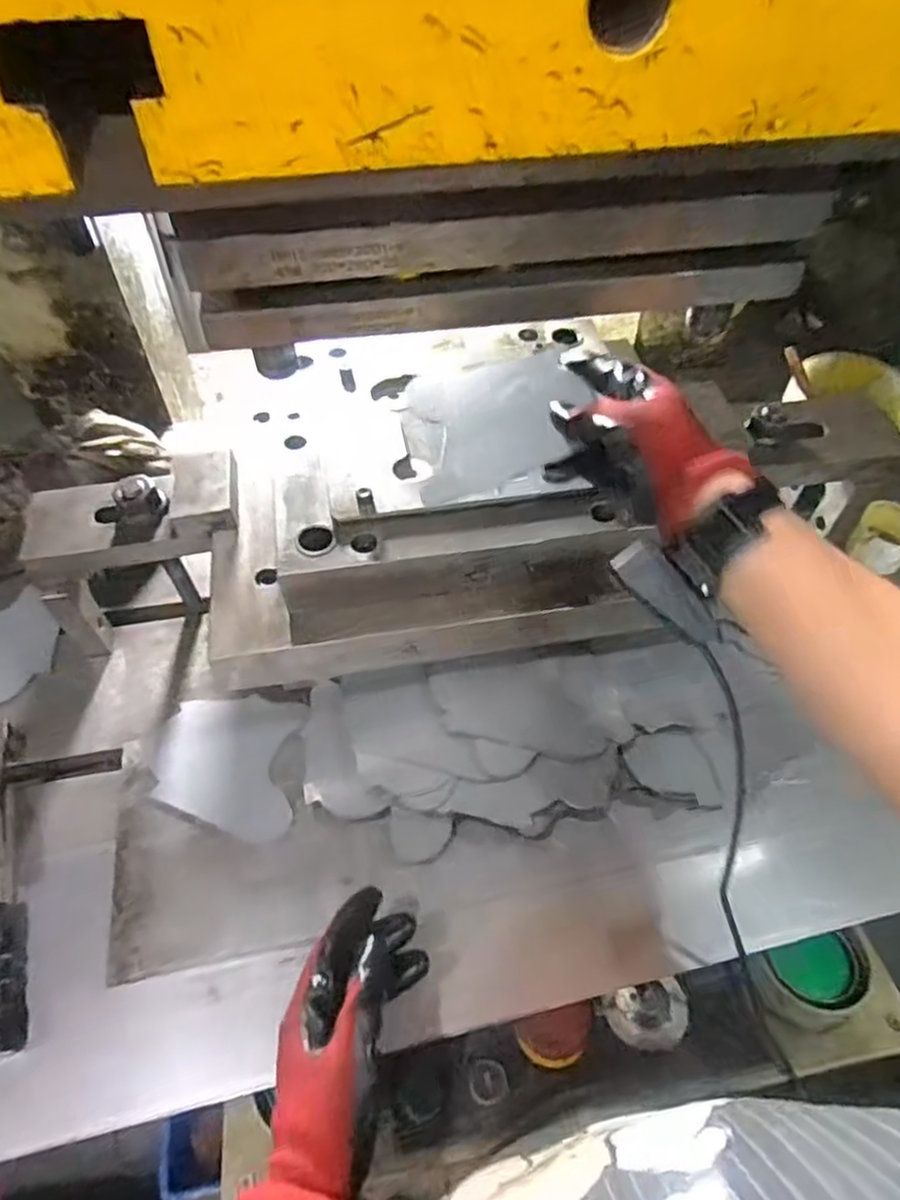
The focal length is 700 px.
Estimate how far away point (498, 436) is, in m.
0.519
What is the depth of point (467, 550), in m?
0.566
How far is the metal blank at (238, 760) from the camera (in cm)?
62.4
